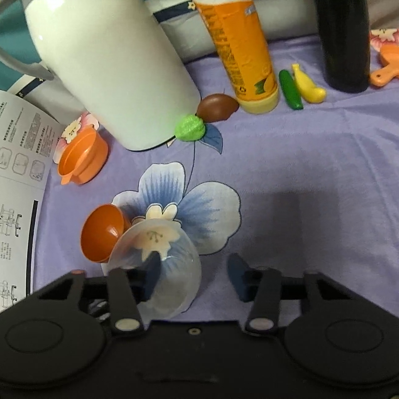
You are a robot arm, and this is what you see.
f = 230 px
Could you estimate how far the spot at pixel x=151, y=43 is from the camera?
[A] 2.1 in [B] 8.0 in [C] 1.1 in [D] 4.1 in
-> [B] 8.0 in
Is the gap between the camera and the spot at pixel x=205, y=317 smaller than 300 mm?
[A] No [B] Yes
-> [B] Yes
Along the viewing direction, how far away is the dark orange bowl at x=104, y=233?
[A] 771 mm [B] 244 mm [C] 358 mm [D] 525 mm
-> [B] 244 mm
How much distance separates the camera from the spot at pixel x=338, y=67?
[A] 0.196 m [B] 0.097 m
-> [A] 0.196 m
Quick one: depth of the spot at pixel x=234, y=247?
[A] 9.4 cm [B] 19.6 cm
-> [B] 19.6 cm
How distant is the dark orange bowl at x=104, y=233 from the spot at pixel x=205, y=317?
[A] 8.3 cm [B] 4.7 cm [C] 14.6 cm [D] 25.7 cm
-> [C] 14.6 cm
